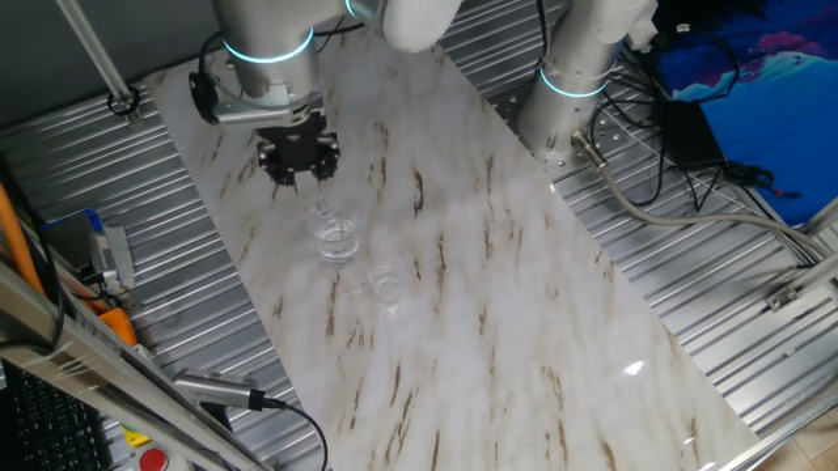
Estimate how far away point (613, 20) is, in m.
0.921
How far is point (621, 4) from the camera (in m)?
0.893
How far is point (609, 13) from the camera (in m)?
0.902
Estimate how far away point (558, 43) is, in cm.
101.3
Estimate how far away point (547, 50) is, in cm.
105.1
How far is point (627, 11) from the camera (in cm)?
91.6
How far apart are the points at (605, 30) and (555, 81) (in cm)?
14.6
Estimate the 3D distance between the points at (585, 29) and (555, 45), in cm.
7.6
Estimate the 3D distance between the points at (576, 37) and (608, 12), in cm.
8.1
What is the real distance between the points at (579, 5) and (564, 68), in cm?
12.7
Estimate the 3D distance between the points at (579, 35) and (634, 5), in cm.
9.2
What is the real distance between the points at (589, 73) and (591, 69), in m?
0.010
